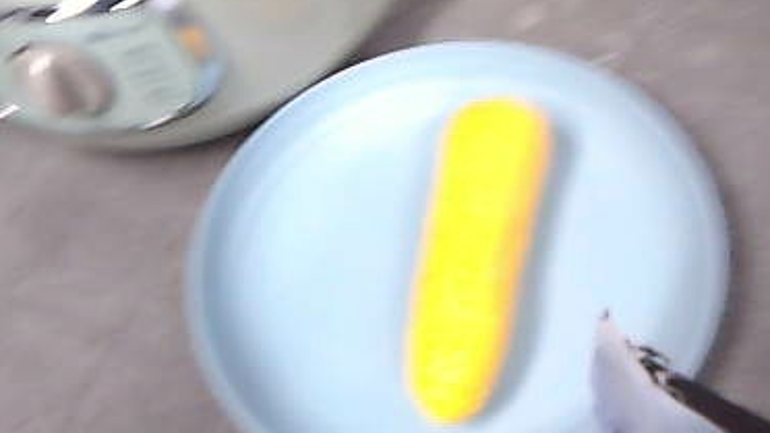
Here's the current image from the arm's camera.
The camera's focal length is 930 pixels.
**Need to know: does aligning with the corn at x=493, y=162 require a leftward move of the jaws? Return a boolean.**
false

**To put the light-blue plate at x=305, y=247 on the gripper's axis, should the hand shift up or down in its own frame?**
It's down.

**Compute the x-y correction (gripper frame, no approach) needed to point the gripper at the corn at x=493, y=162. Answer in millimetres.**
It's 82 millimetres right and 48 millimetres down.

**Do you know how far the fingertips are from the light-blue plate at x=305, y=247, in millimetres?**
Roughly 266 millimetres.

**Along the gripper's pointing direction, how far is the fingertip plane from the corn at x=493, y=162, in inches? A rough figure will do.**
The corn at x=493, y=162: 8 inches.

